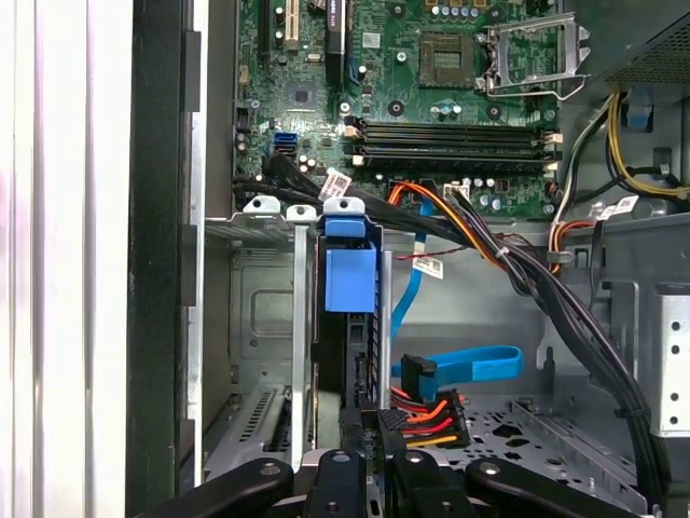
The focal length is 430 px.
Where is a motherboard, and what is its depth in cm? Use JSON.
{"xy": [364, 89], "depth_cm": 32.3}
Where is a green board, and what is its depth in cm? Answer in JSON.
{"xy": [389, 40], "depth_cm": 32.5}
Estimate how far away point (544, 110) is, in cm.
32.8
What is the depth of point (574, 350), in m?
0.224
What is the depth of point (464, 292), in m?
0.346
